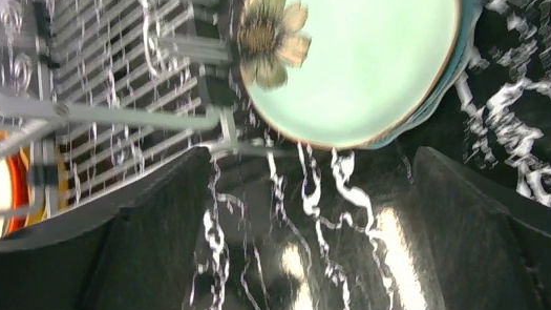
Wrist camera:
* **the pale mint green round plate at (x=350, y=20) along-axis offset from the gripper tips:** 19.2 centimetres
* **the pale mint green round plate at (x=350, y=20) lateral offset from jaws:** Right 3.1 centimetres
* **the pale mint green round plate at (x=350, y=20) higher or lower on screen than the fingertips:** Higher
